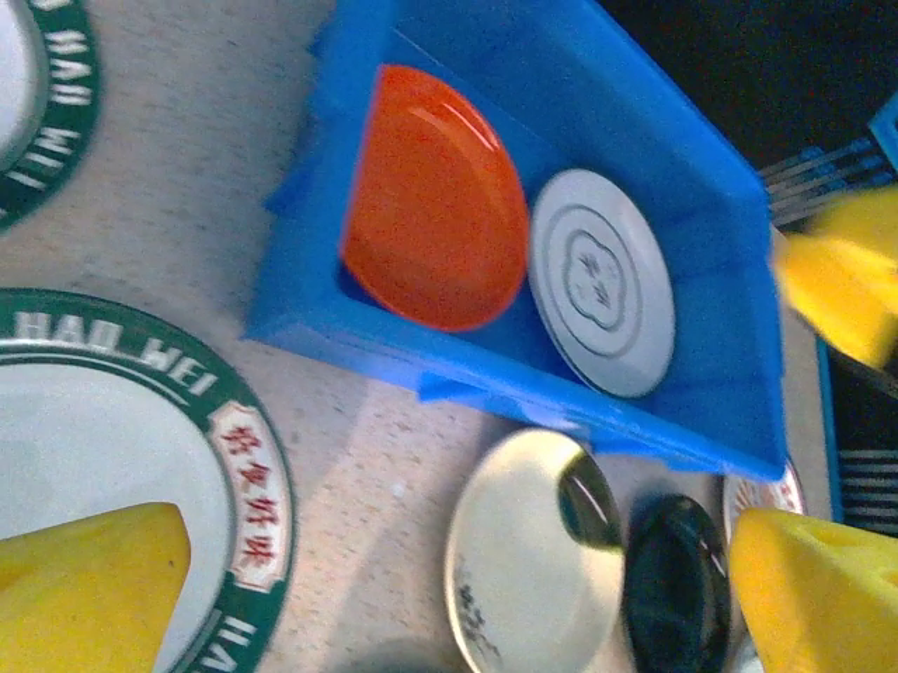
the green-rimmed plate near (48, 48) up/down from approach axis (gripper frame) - Up: 3.0 in
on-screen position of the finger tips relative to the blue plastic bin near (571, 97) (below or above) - Below
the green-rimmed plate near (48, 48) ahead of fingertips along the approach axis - 6.6 in
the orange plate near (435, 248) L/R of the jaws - Left
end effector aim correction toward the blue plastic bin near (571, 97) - Right: 3.0 in; up: 1.9 in
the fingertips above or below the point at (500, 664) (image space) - Above
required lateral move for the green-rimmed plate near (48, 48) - Left
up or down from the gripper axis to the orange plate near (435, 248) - Down
